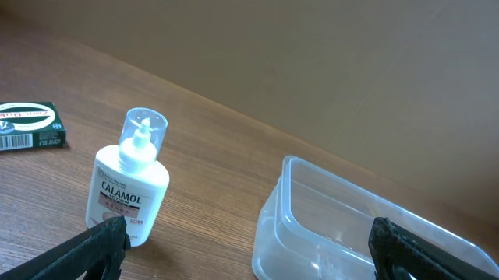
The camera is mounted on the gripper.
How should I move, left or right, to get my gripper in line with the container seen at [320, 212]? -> Right
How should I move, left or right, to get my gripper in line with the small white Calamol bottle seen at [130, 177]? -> Left
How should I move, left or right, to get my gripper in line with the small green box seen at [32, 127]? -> Left
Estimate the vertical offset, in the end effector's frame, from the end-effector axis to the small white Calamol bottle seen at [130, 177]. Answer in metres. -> Down by 0.039 metres
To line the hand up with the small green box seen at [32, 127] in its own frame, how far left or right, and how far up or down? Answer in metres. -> Left by 0.240 metres, down by 0.037 metres
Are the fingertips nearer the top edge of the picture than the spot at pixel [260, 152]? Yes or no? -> No
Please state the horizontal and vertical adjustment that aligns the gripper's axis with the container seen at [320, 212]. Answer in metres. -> Right by 0.101 metres, down by 0.184 metres
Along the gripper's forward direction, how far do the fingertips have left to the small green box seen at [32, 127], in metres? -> Roughly 0.183 metres
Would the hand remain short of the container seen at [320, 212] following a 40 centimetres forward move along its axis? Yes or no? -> No
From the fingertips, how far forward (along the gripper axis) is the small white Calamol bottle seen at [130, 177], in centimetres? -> Roughly 9.0 centimetres
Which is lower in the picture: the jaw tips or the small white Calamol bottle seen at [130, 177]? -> The jaw tips
